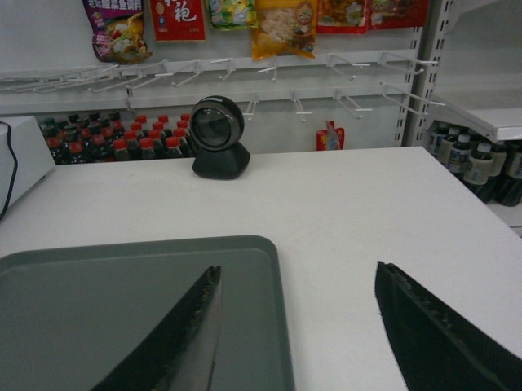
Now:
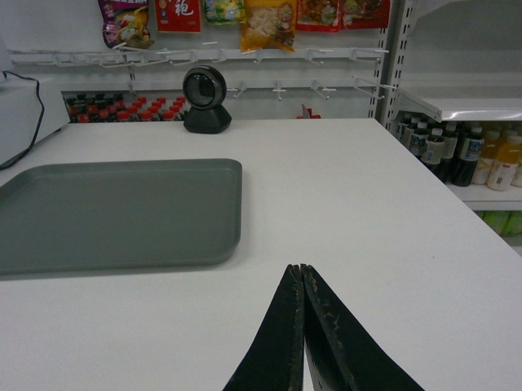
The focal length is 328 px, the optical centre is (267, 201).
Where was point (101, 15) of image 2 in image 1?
[90, 25]
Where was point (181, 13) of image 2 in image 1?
[182, 19]
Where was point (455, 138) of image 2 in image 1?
[503, 153]
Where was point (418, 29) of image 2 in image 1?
[458, 26]
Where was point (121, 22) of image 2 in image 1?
[113, 32]
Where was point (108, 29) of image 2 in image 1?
[98, 41]
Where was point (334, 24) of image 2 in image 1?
[361, 25]
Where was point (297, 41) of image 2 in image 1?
[317, 45]
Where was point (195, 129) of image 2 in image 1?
[207, 173]
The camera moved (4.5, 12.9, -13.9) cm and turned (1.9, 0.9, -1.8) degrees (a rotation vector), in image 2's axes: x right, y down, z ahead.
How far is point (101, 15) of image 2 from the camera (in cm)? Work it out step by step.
Same point in image 1: (90, 25)
Lens distortion: small
Without the rotation = (90, 25) rotated by (-1.9, -0.9, 1.8) degrees = (92, 32)
Parallax in y = 32 − 15 = 17 px
Pixels from centre = 32 − 201 = -169 px
Depth = (focal length × move down − pixels from centre × move ahead) / parallax = (328 × 12.9 − (-169) × (-13.9)) / 17 = (4231.2 − 2349.1) / 17 = 1882.1 / 17 = 110.7 cm
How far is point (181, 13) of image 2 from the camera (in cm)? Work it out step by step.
Same point in image 1: (182, 19)
Lens distortion: small
Without the rotation = (182, 19) rotated by (-1.9, -0.9, 1.8) degrees = (184, 30)
Parallax in y = 30 − 13 = 17 px
Pixels from centre = 30 − 201 = -171 px
Depth = (focal length × move down − pixels from centre × move ahead) / parallax = (328 × 12.9 − (-171) × (-13.9)) / 17 = (4231.2 − 2376.9) / 17 = 1854.3 / 17 = 109.1 cm
